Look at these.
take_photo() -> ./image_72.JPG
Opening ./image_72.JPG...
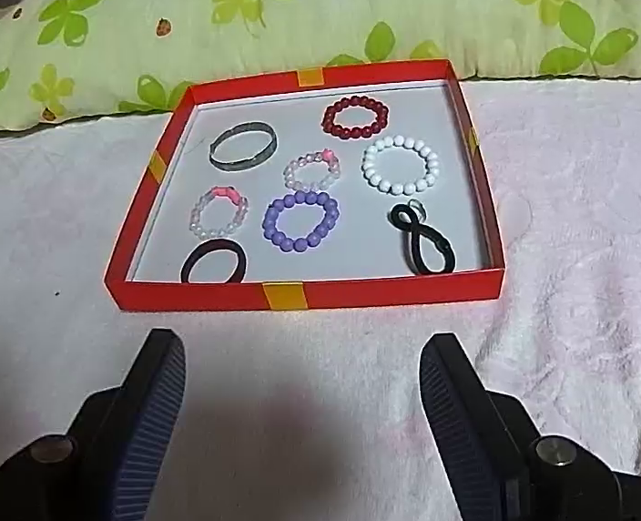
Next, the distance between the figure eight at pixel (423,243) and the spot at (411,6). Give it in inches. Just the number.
10.0
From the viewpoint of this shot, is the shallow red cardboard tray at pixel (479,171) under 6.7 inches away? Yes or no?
no
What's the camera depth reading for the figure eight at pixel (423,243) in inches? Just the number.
15.5
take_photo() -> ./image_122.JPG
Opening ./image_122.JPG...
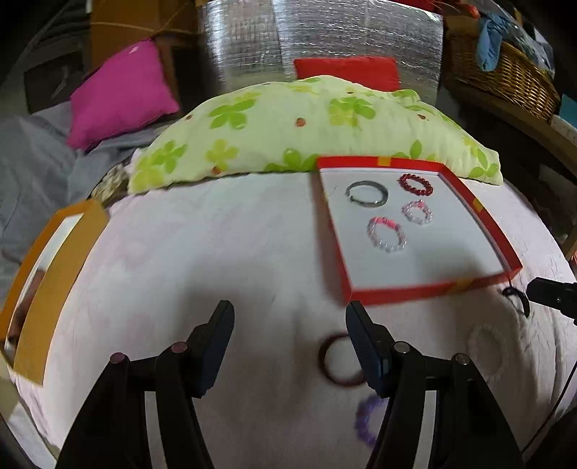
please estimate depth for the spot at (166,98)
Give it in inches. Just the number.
18.7
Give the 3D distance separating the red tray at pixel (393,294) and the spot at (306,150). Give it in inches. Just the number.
10.8
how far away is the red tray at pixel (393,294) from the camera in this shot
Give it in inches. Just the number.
7.1
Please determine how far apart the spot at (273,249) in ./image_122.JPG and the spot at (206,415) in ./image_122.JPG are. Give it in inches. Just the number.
7.5
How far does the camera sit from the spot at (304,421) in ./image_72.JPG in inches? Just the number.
12.4
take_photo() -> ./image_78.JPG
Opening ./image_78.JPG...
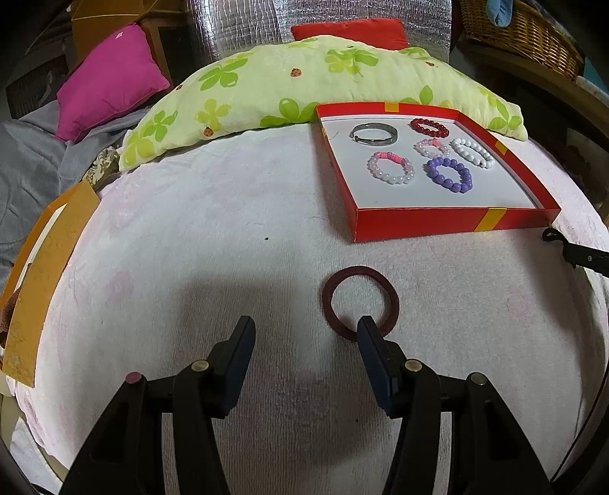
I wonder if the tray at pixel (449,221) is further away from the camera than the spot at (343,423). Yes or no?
yes
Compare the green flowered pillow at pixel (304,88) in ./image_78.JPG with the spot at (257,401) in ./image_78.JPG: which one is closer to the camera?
spot at (257,401) in ./image_78.JPG
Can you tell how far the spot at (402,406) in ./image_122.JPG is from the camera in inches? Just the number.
1.8
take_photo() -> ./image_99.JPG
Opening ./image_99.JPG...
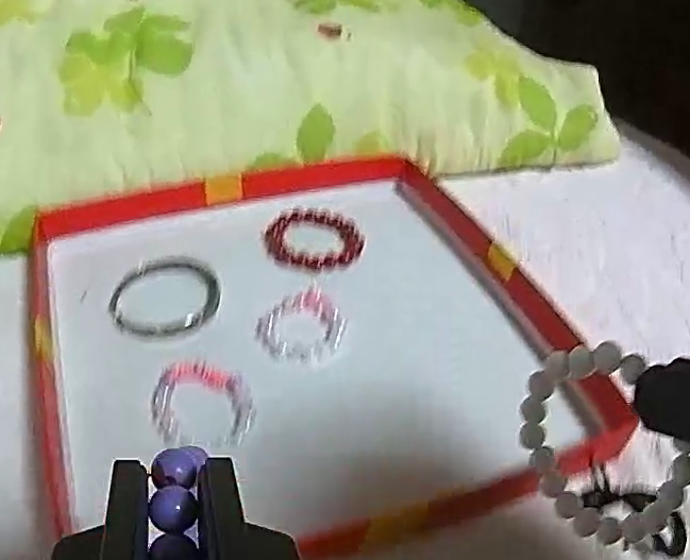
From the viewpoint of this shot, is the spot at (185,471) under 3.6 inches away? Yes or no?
no
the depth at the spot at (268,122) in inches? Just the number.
17.3
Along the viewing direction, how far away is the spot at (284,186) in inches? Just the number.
17.8
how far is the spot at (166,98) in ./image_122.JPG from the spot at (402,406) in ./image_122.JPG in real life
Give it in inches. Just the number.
30.2
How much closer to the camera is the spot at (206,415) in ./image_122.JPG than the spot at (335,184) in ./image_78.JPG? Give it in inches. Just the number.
3.5
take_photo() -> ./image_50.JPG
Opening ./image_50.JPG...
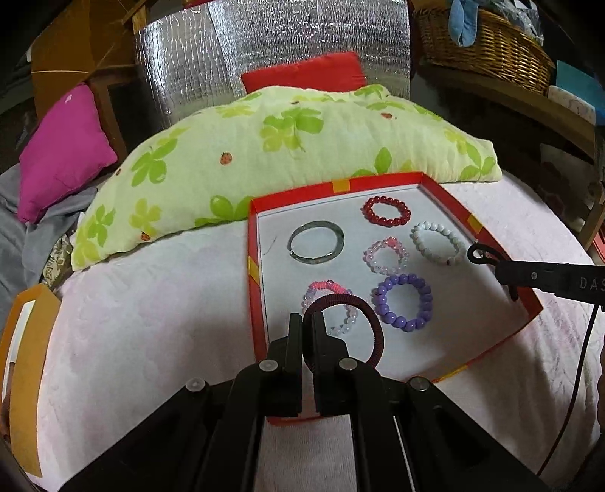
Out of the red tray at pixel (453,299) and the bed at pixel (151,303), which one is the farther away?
bed
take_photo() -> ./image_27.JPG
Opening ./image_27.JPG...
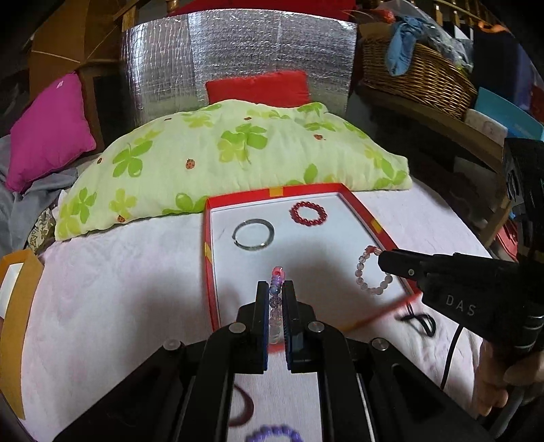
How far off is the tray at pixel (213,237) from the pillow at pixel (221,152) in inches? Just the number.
6.2
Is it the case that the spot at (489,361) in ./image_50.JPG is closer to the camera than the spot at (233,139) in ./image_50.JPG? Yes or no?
yes
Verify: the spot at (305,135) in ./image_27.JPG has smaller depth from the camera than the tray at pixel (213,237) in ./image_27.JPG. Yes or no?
no
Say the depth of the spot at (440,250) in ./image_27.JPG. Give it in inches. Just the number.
12.6
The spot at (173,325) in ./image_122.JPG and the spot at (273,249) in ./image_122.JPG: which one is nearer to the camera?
spot at (173,325) in ./image_122.JPG
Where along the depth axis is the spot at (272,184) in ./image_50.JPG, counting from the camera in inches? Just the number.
11.8
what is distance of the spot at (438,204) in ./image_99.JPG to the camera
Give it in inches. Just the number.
17.7
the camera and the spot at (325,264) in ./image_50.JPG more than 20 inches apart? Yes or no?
no
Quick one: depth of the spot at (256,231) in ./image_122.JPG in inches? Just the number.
11.0
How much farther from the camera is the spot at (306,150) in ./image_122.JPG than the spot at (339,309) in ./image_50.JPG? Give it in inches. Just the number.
5.9
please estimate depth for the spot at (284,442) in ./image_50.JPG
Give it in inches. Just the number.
5.1
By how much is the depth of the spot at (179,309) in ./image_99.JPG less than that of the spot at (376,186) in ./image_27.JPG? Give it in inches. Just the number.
3.1
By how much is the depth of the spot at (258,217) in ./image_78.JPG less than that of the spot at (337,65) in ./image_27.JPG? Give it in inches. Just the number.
18.0
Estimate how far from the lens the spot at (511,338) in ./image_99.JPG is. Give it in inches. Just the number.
14.6
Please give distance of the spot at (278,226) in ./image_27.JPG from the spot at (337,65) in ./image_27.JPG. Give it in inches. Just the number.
33.2
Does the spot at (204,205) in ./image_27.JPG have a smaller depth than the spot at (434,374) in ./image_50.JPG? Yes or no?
no
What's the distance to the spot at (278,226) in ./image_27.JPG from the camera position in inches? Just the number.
13.2
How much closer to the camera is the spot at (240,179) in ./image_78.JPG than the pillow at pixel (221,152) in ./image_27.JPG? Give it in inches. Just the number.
4.2
